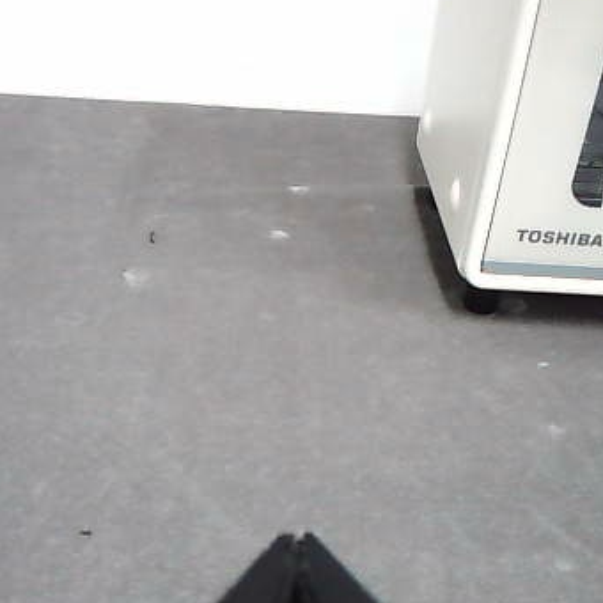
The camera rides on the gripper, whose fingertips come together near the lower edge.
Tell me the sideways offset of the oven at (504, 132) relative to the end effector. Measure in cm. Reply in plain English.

To be in line with the oven at (504, 132), the fingertips should slide 8.9 cm to the right.

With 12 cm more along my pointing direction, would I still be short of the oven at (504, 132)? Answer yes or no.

yes

